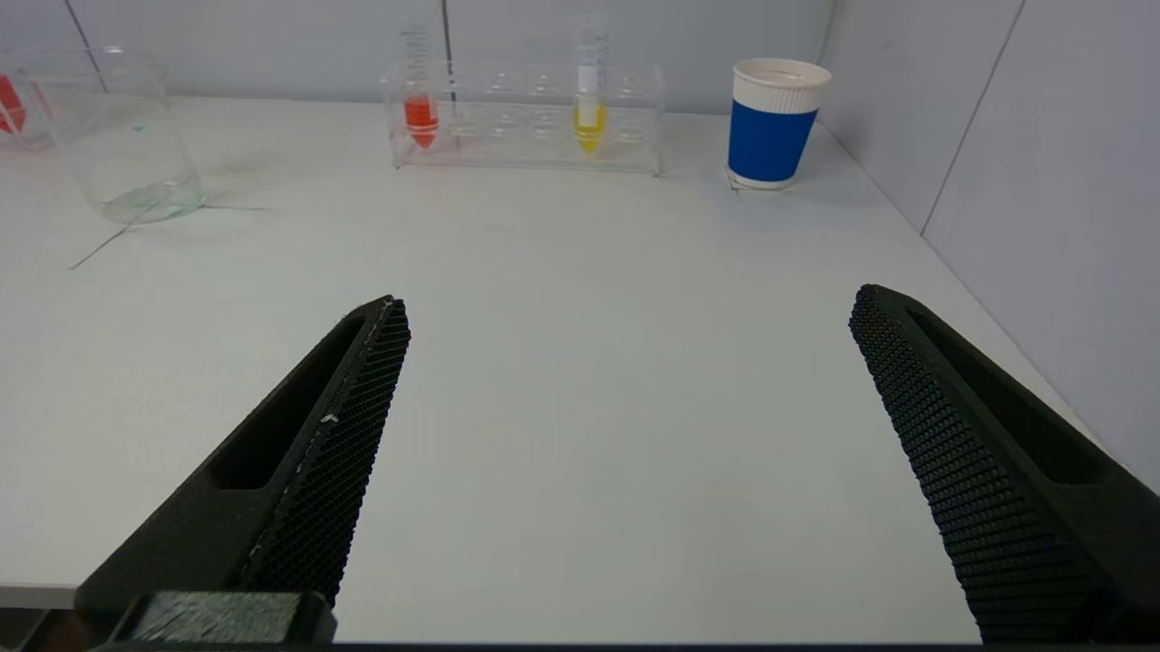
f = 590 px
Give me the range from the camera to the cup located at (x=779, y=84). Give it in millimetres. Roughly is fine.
445 mm
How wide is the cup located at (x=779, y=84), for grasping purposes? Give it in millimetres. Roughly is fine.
64 mm
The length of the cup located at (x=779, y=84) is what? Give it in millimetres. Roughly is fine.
111 mm
